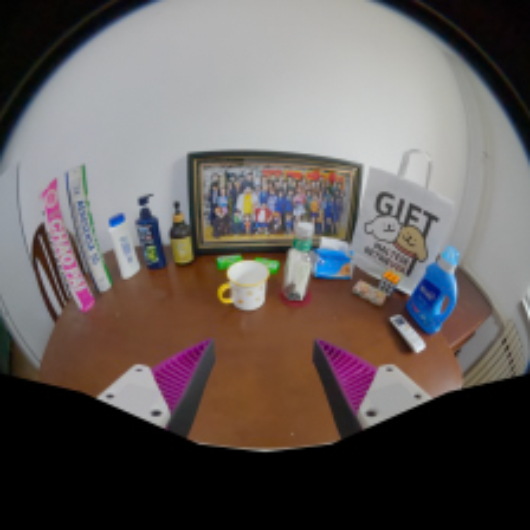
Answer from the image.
Placing cropped thumbnails of the yellow mug @ (249, 285) and the white bottle @ (124, 247) side by side in their original left-to-right order, which would be at the right end, the yellow mug @ (249, 285) or the white bottle @ (124, 247)? The yellow mug.
If you read the photo like a line of Hebrew text, does the blue bottle @ (438, 285) come after or before the middle? Before.
In a Ken Burns effect going from the white bottle @ (124, 247) to the blue bottle @ (438, 285), does the view drift right or left? Right.
If the image is split into two equal columns numbered 0 and 1 from the left, which holds the white GIFT bag @ (403, 225), column 1 or column 0? Column 1.
